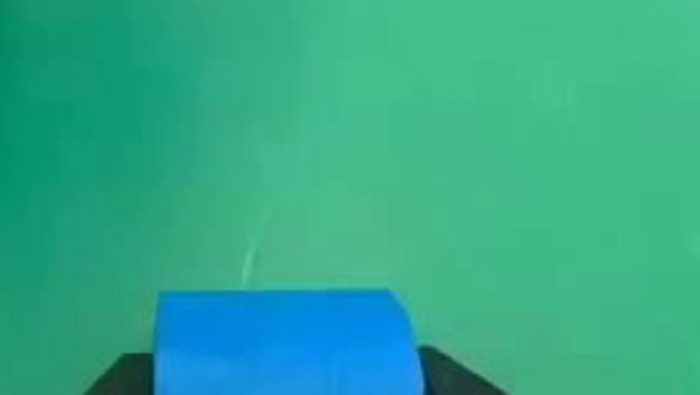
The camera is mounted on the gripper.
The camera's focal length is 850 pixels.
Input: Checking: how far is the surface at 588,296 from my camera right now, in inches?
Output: It's roughly 5.1 inches from the lens.
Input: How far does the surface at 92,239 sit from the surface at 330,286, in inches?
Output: Estimated: 1.5 inches.
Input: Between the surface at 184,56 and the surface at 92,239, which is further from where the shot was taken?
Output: The surface at 184,56 is further away.
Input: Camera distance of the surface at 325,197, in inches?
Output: 5.4 inches, roughly.
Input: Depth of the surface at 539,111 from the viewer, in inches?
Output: It's 5.9 inches away.
